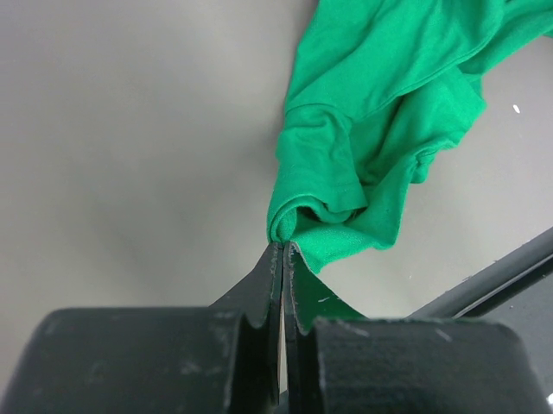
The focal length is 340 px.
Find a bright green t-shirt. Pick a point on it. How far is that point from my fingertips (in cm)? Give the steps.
Where the fingertips would meet: at (283, 250), depth ≈ 14.9 cm
Bright green t-shirt: at (380, 112), depth ≈ 26.4 cm
Ahead = object depth - fingertip depth = 26.4 - 14.9 = 11.5 cm
Right of the fingertips ≈ 7.7 cm
Down from the fingertips ≈ -9.4 cm
Distance = √(ahead² + right² + down²) = √(11.5² + 7.7² + (-9.4)²) = 16.7 cm
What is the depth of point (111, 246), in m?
0.266
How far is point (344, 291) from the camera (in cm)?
29.8
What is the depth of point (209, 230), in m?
0.274
